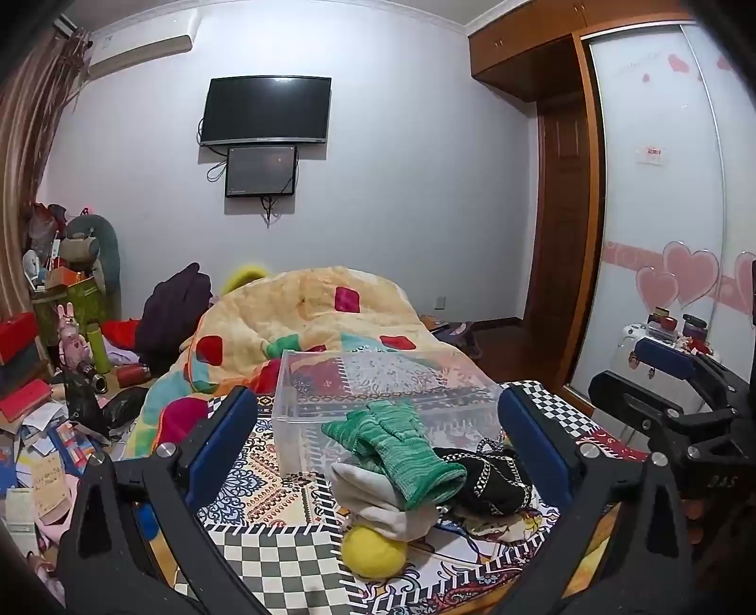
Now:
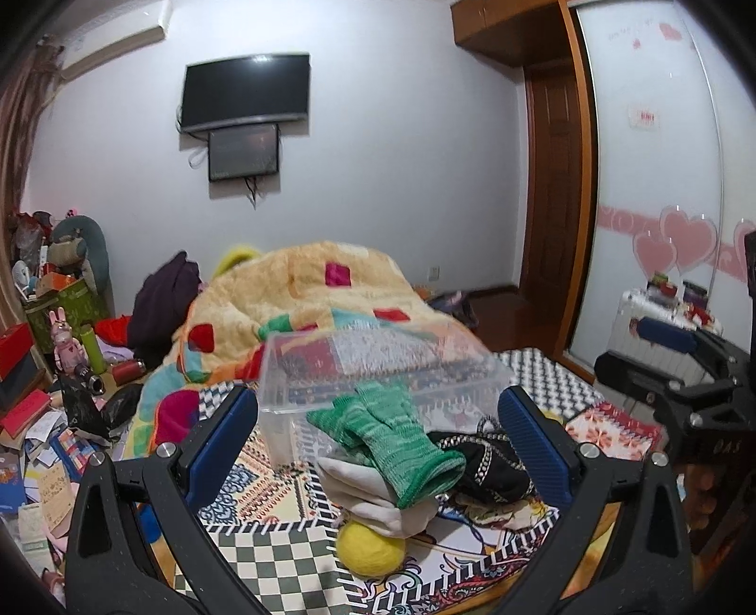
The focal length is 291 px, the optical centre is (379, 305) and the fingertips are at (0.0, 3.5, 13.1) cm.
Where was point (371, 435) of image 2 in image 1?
[383, 444]
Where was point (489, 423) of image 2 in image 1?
[488, 445]
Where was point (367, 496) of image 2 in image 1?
[375, 500]
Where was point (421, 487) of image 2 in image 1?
[427, 492]
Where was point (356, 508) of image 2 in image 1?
[365, 511]
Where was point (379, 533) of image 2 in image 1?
[384, 535]
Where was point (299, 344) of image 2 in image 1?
[308, 363]
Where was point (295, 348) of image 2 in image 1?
[304, 367]
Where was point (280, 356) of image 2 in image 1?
[291, 374]
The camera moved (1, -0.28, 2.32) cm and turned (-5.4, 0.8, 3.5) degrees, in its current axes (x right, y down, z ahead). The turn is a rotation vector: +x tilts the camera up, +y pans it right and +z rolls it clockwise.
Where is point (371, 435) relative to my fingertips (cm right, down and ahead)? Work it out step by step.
Match in image 1: (383, 444)
Lens distortion: too large to triangulate
Estimated depth: about 16.5 cm
Right of the camera: about -0.5 cm
Down from the camera: about 7.9 cm
Offset = (right, down, depth) - fingertips = (-0.5, 7.9, 16.5) - (0.0, 3.5, 13.1) = (-0.5, 4.4, 3.4) cm
Would closing now pinch that exact spot? no
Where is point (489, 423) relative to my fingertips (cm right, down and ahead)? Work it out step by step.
Match in image 1: (488, 445)
Lens distortion: too large to triangulate
Estimated depth: about 29.0 cm
Right of the camera: about 12.4 cm
Down from the camera: about 13.1 cm
Offset = (right, down, depth) - fingertips = (12.4, 13.1, 29.0) - (0.0, 3.5, 13.1) = (12.4, 9.6, 15.9) cm
Would closing now pinch that exact spot? no
